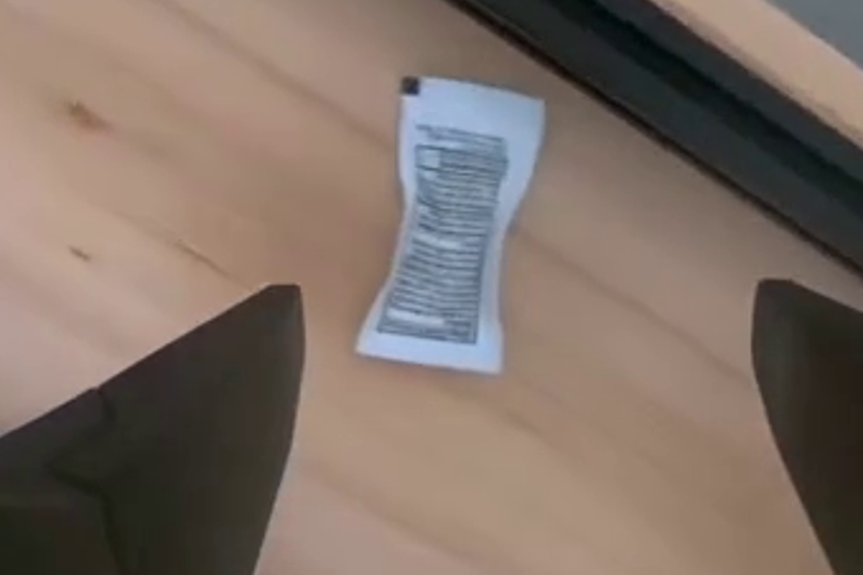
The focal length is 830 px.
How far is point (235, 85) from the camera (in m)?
0.179
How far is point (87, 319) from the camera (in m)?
0.178
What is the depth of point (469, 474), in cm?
18.5
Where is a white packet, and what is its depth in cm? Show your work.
Position in the image: (472, 123)
Edges: (427, 363), (477, 85)
Size in the image = sqrt((477 - 427)^2 + (363 - 85)^2) = 282 px
True size: about 6.2 cm
Distance = focal length * true size / size in the image = 830 * 6.2 / 282 = 18.2 cm
